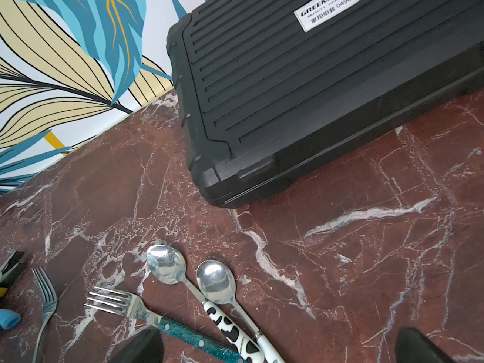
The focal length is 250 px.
**How far to the left or right of where the gripper is pointing is the large spoon at column 165, row 259? Roughly is fine.**
For the fingers to line up with the large spoon at column 165, row 259, the hand should shift 13 centimetres to the left.

**How far to the left or right of where the gripper is pointing is the teal-handled fork at column 113, row 301? Roughly is fine.**
For the fingers to line up with the teal-handled fork at column 113, row 301, the hand should shift 21 centimetres to the left.

**Please estimate how far the large spoon at column 165, row 259 lies ahead of the gripper tips along its pointing axis. Roughly is fine.**
The approach depth from the fingertips to the large spoon at column 165, row 259 is about 16 centimetres.

**Along the approach vector, what's the offset from the TCP to the teal-handled fork at column 113, row 301? Roughly is fine.**
The fingertips would draw level with the teal-handled fork at column 113, row 301 after a forward move of 17 centimetres.

